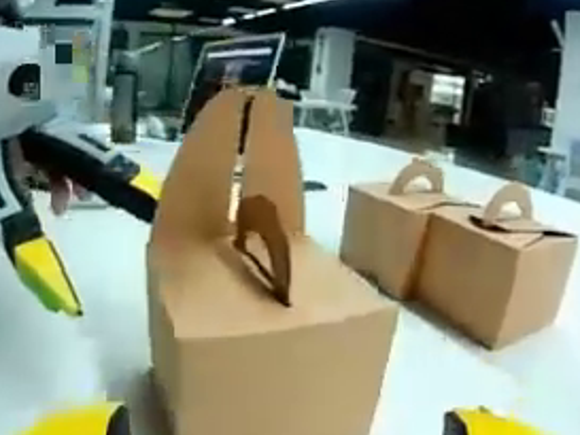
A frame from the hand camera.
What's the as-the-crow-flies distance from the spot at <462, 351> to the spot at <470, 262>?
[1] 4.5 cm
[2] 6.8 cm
[2] 6.8 cm
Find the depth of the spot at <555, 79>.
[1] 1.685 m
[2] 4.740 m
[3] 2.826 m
[2] 4.740 m
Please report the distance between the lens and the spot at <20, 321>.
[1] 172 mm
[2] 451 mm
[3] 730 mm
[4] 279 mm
[4] 279 mm
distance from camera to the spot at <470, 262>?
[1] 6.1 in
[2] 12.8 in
[2] 12.8 in
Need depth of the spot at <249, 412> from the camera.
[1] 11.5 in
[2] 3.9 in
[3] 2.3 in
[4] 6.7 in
[4] 6.7 in
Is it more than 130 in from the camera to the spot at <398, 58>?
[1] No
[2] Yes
[2] Yes
